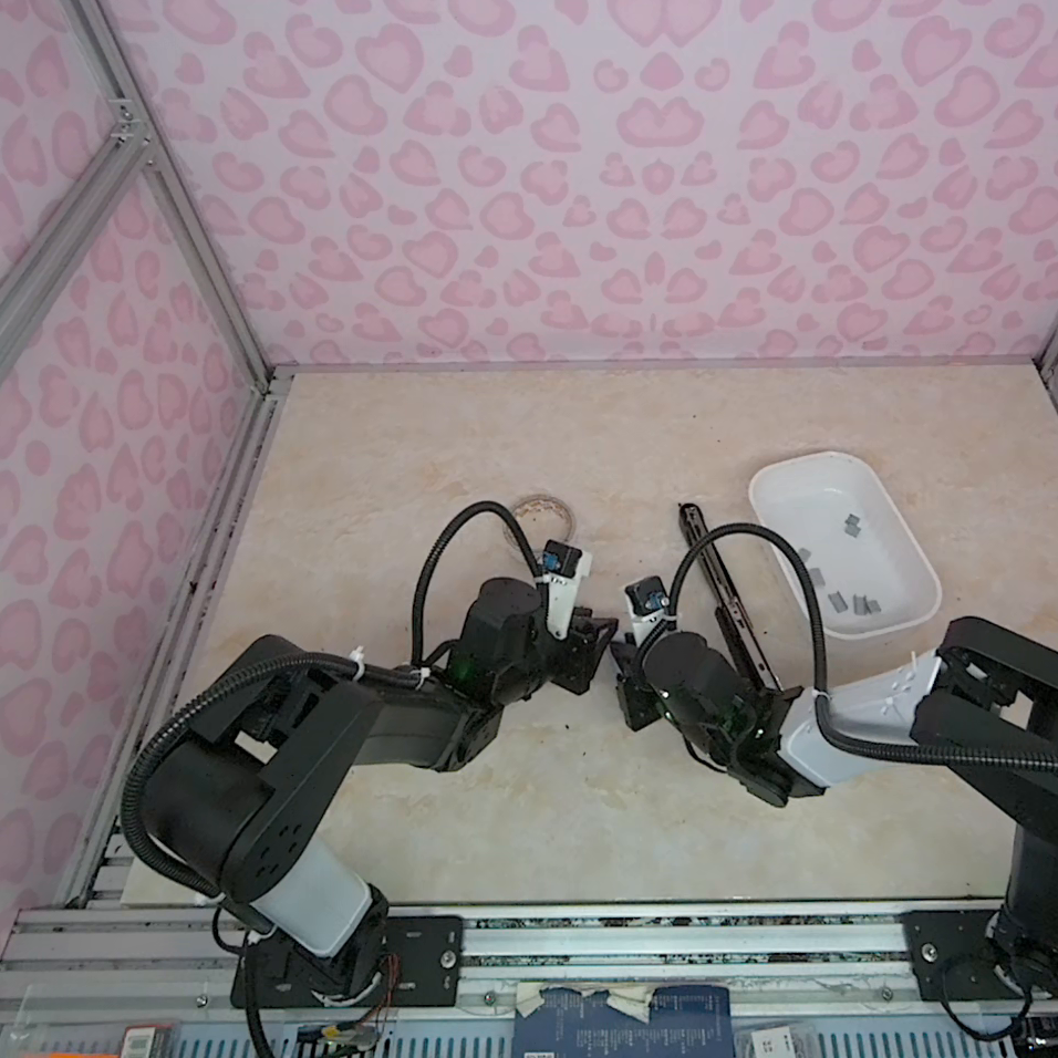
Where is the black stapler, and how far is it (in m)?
(738, 632), 0.933 m
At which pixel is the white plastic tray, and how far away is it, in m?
(869, 571), 1.008 m
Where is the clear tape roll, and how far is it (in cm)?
(537, 515), 106.5 cm
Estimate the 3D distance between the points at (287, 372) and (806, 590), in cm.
88.7
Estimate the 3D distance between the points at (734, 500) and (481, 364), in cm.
44.6
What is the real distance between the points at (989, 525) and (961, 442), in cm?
13.9
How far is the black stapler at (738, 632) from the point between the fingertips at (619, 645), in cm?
13.7
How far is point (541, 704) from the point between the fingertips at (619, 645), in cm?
10.7
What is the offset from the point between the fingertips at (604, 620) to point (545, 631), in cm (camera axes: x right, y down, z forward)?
-5.9, -1.0, -9.5
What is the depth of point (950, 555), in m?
1.018
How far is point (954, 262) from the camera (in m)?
1.139
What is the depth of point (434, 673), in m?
0.748
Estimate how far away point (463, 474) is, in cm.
111.2
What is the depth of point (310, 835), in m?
0.490
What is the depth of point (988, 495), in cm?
108.6
